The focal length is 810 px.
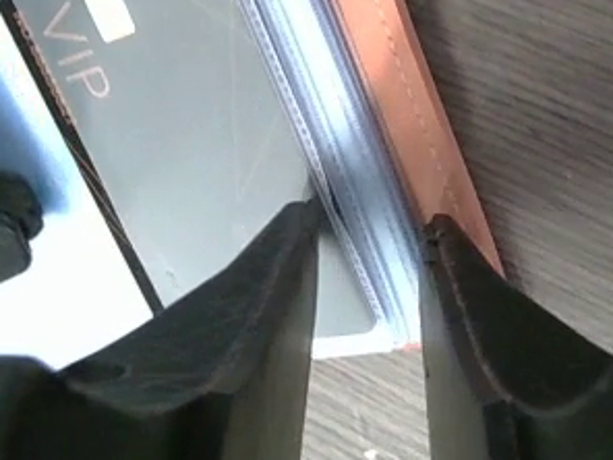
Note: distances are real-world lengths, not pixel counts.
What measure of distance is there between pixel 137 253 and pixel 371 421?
0.06m

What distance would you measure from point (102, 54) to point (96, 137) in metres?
0.02

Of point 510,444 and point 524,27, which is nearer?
point 510,444

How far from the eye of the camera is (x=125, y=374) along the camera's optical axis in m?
0.08

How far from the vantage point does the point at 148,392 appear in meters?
0.07

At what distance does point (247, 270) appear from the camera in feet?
0.36

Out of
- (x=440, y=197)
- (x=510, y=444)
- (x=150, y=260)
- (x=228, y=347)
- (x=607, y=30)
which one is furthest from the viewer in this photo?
(x=150, y=260)

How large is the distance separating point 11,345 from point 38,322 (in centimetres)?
1.5

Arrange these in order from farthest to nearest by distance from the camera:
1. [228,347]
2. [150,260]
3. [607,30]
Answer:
[150,260]
[607,30]
[228,347]

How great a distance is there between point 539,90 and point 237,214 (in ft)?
0.21

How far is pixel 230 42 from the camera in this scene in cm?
14.2

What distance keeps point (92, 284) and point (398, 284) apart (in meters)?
0.08

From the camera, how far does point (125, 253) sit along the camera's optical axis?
0.18 meters

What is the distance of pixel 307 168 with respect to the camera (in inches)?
5.83

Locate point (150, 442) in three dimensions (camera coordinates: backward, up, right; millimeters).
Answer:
(-49, -12, -9)

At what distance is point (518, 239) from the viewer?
0.488 ft

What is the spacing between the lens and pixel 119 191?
171 mm

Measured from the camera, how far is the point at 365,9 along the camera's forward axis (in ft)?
0.44

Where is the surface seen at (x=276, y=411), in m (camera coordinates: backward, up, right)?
(-0.101, -0.021, -0.003)

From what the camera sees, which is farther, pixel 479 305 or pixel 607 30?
pixel 607 30

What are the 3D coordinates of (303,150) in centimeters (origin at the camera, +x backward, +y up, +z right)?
(-14.6, 1.5, 0.0)

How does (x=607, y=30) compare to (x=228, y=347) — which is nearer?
(x=228, y=347)

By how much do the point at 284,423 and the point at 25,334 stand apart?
0.12 m
